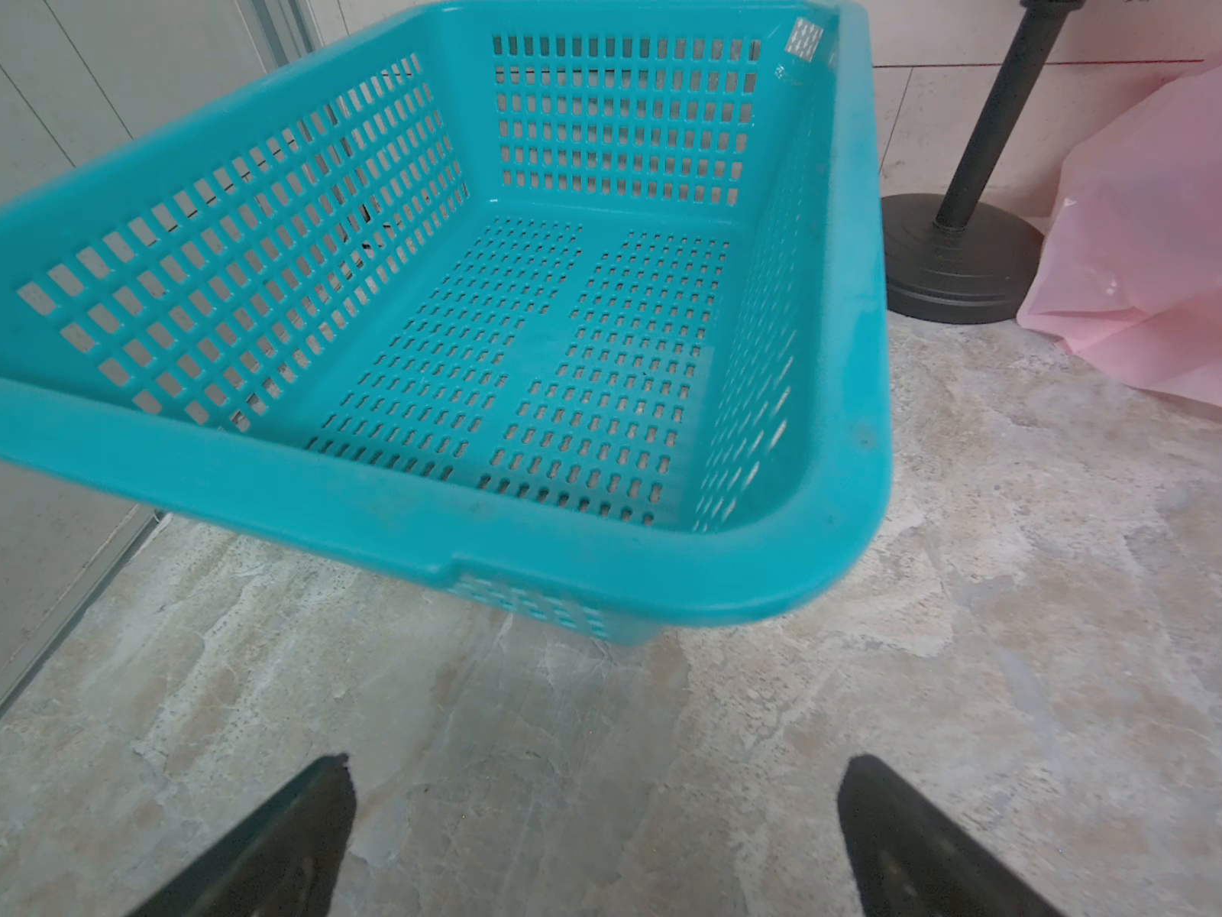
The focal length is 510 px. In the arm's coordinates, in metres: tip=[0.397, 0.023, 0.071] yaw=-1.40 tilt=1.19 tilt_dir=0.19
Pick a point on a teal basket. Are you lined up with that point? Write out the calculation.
Teal basket: pixel (601, 555)
Where the gripper would land if lowered vertically: (613, 828)
Offset right in the image ≈ 0.003 m
Offset up in the image ≈ 0.016 m
Image right, in the arm's axes = (cos(yaw), sin(yaw)) = (cos(-1.40), sin(-1.40)) = (0.170, -0.985)
Image up, in the arm's axes = (-sin(yaw), cos(yaw)) = (0.985, 0.170)
Move = offset right × image right + offset up × image up = 0.003 × (0.170, -0.985) + 0.016 × (0.985, 0.170) = (0.016, 0.000) m
Goal = tip + move = (0.397, 0.023) + (0.016, 0.000) = (0.413, 0.023) m
Distance to move = √(0.016² + 0.000²) = 0.016 m
Lined up (within 0.02 m)? 0.016 < 0.02, so yes
